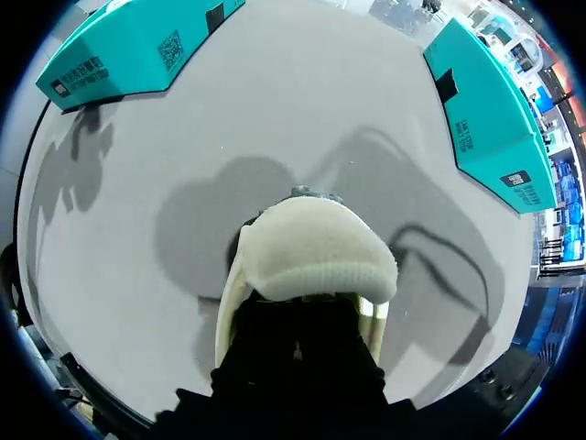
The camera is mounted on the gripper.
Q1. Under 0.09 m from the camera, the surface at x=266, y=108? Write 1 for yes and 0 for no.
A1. 0

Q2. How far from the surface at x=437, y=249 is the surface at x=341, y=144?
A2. 163 mm

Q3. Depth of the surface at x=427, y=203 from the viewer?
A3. 185 mm

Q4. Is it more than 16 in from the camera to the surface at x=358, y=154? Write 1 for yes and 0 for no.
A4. 0

